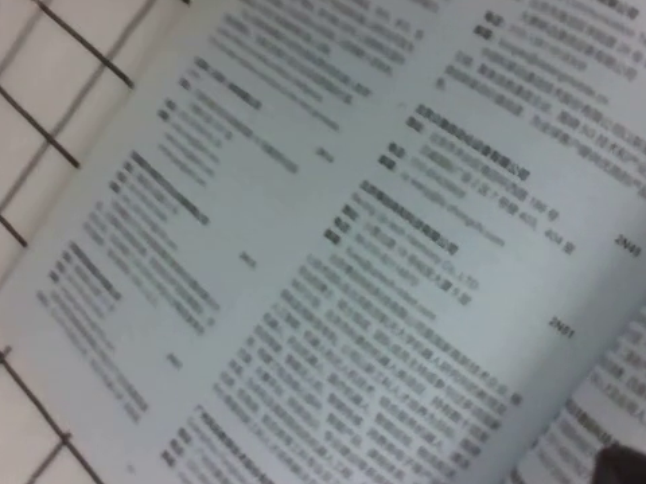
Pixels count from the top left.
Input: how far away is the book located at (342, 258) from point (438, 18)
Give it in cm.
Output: The direct distance between point (438, 18) and the book located at (342, 258) works out to 8.9 centimetres.
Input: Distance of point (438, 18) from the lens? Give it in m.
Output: Relative to the camera, point (438, 18) sits at a depth of 0.283 metres.
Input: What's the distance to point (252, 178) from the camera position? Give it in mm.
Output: Point (252, 178) lies at roughly 297 millimetres from the camera.
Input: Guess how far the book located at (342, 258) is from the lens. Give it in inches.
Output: The z-distance from the camera to the book located at (342, 258) is 10.8 inches.
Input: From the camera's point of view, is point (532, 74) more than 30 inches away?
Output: No.
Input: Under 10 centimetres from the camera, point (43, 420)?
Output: No.
